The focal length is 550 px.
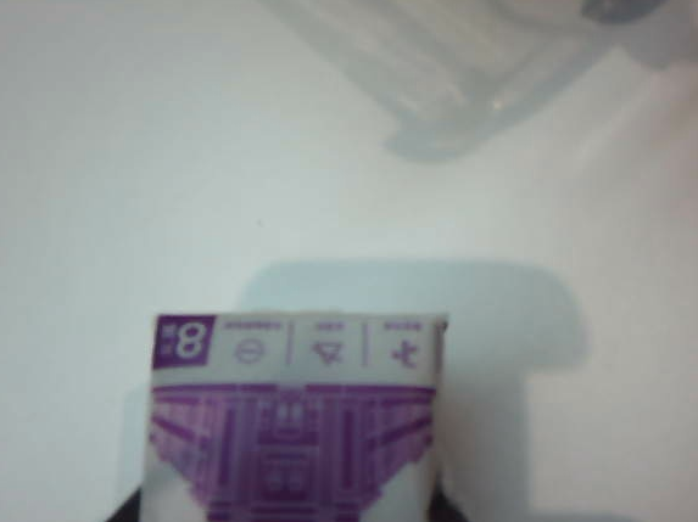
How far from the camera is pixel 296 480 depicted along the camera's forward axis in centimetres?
8.4

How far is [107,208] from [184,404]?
0.071 metres

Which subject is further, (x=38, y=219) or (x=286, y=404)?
(x=38, y=219)

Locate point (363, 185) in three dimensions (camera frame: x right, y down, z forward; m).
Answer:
(0.004, -0.019, 0.140)

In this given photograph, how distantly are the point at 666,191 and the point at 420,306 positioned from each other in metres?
0.067

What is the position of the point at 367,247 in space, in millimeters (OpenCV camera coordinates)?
(4, -3, 134)

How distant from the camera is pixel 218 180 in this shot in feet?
0.467

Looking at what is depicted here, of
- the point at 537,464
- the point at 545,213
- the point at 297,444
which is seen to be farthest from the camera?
the point at 545,213

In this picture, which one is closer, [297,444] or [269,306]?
[297,444]

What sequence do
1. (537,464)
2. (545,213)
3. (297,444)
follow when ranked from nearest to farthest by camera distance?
(297,444) → (537,464) → (545,213)

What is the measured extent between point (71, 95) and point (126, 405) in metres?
0.088

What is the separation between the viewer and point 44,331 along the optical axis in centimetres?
12.9

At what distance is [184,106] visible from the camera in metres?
0.151

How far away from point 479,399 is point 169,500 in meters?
0.066

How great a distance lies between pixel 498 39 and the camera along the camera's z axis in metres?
0.155

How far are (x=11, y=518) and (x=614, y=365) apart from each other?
13.2cm

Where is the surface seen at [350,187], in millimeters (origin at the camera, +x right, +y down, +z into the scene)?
(0, -19, 140)

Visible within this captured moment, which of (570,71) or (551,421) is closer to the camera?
(551,421)

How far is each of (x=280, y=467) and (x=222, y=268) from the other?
0.199 feet

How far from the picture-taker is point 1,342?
12.9 centimetres

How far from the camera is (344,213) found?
137 millimetres

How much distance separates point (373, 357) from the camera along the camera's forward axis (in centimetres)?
9.2

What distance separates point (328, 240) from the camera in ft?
0.442
